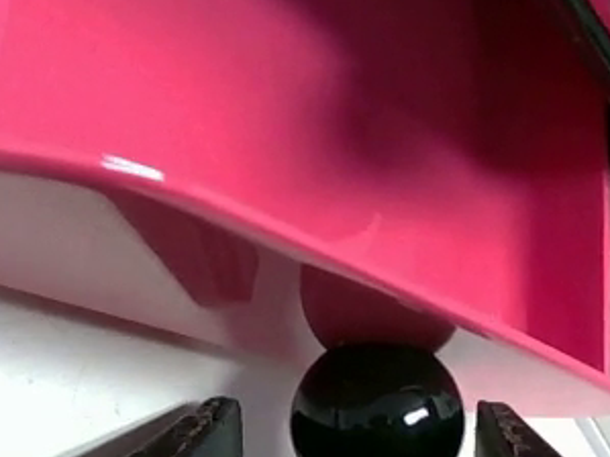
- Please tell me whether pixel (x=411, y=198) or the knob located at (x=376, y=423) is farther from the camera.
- pixel (x=411, y=198)
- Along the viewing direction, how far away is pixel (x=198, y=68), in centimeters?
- around 15.1 centimeters
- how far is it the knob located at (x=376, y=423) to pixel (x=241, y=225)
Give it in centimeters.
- around 5.1 centimeters
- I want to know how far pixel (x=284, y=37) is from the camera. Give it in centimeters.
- around 16.8 centimeters
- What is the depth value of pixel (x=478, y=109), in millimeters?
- around 222 millimeters
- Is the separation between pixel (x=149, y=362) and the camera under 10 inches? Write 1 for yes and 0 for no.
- 1
